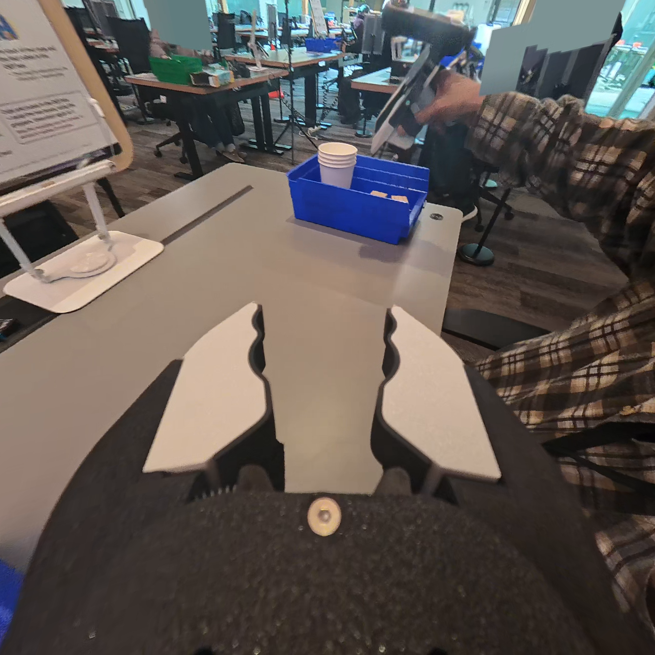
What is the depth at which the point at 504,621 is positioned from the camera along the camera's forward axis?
39 mm

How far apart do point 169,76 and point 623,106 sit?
16.755 ft

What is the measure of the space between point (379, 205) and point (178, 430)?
588 millimetres

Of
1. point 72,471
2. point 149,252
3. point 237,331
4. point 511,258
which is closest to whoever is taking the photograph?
point 237,331

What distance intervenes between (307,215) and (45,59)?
454 millimetres

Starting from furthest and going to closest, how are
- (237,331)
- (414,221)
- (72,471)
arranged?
(414,221) → (72,471) → (237,331)

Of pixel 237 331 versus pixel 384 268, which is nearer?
pixel 237 331

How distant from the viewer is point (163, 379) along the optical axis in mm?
82

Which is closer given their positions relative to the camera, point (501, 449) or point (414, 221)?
point (501, 449)

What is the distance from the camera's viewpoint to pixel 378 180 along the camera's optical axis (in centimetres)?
72.5

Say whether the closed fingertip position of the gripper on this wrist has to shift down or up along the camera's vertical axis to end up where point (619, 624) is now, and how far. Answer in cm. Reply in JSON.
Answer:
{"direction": "down", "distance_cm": 5.5}

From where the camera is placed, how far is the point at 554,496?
5.7cm

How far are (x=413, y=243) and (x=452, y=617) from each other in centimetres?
66.0

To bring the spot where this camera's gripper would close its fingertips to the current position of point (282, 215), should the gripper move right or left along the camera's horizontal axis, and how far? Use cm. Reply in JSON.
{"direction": "left", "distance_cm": 11.1}

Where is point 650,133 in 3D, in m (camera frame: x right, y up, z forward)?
(0.392, 0.235, 0.334)

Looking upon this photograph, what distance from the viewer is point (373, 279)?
1.759 ft

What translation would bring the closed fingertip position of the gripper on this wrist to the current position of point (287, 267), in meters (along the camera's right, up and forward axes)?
(-0.079, 0.109, 0.407)

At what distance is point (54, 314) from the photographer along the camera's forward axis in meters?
0.44

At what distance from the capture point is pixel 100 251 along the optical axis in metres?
0.55

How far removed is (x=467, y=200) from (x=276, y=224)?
209.8 cm

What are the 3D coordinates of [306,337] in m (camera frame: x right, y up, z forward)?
(-0.033, -0.015, 0.434)

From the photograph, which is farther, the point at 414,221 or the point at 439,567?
the point at 414,221

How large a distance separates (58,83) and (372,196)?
1.675 feet

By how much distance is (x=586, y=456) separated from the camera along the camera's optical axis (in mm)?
280

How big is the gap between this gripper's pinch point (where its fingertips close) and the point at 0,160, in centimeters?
51.4

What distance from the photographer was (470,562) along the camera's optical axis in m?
0.04

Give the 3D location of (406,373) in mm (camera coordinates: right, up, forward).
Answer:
(25, -14, 86)
